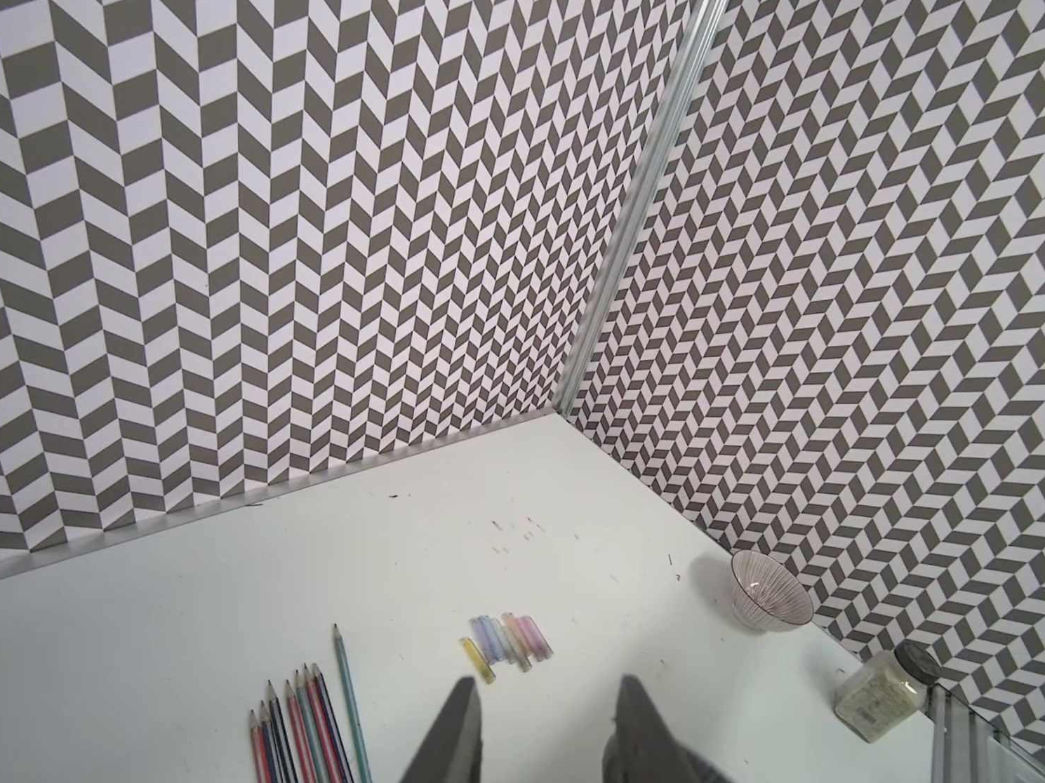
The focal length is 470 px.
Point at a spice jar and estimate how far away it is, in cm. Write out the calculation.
Position in the image: (885, 690)
Endpoints: (845, 723), (930, 655)
Span in the image = sqrt((930 - 845)**2 + (723 - 655)**2) = 109 px
True span ~ 12.0 cm
Depth = focal length * true span / span in the image = 470 * 12.0 / 109 = 51.7 cm
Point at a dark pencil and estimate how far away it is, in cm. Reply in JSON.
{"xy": [276, 710], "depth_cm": 38.6}
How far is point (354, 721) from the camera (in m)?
0.396
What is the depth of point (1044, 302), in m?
0.514
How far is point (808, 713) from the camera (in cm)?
55.5
